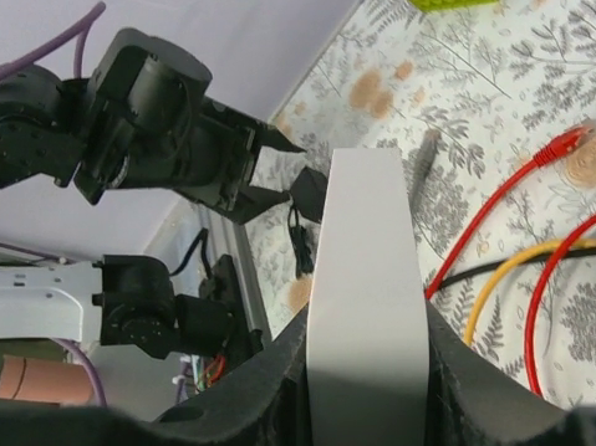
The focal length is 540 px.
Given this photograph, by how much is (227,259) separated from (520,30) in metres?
0.415

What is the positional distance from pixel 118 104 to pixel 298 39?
386 millimetres

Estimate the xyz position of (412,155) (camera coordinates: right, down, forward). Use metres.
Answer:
(0.102, -0.059, 0.471)

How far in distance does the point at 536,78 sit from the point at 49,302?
449 millimetres

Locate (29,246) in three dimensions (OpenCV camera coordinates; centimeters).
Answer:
(-40.4, 3.7, 87.8)

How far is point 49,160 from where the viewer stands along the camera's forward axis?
1.343ft

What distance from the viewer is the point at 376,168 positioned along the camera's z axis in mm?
165

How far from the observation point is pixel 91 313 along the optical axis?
1.684 feet

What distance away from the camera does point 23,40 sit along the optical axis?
67.9cm

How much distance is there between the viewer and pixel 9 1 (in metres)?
0.648

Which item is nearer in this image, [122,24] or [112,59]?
[112,59]

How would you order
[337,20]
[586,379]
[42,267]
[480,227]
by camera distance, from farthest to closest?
[337,20], [42,267], [480,227], [586,379]

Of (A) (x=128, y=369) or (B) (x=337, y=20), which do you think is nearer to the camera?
(B) (x=337, y=20)

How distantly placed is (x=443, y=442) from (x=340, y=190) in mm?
90

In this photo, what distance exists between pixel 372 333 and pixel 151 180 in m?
0.385

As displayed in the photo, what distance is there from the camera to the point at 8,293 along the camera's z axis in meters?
0.496

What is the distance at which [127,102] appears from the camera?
1.352 ft

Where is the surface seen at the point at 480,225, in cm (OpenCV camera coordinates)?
(13.5, 0.2, 38.4)

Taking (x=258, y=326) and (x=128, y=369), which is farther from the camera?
(x=128, y=369)

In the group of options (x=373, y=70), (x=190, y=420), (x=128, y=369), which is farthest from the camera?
(x=128, y=369)

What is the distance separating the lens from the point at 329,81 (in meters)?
0.628

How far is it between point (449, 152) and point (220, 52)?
40.4 centimetres

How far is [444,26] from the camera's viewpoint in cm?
49.1
